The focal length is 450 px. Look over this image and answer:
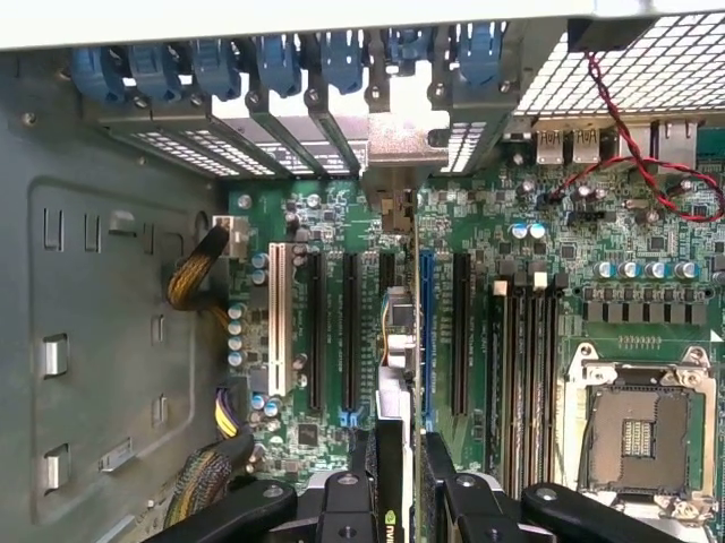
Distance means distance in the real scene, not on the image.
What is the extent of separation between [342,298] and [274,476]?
4.53 inches

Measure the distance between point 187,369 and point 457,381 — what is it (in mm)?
145

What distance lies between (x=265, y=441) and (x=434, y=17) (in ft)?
0.78

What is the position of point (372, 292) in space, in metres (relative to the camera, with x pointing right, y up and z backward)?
(0.006, -0.009, -0.255)

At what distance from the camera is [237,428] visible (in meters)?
0.22

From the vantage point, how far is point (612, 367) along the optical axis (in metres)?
0.24

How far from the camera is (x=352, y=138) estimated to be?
0.18 meters

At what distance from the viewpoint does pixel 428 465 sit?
119 mm

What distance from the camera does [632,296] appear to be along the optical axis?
0.24 metres

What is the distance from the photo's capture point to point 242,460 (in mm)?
206

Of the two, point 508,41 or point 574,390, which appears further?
point 574,390

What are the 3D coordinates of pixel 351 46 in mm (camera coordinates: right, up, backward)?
(-3, 68, -130)

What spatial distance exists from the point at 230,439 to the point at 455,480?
0.13m

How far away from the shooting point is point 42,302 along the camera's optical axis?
143 mm

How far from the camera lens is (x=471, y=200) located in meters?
0.25

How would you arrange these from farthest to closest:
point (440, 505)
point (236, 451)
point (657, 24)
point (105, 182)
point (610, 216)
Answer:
1. point (610, 216)
2. point (236, 451)
3. point (105, 182)
4. point (657, 24)
5. point (440, 505)

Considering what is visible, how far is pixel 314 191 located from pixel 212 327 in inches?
3.91

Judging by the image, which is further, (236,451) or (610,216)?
(610,216)

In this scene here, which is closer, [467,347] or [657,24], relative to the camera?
[657,24]

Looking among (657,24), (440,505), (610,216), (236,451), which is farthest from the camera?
(610,216)

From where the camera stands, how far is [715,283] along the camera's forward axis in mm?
234

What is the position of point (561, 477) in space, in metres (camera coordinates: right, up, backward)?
(0.110, -0.111, -0.244)

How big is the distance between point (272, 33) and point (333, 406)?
20.4 centimetres
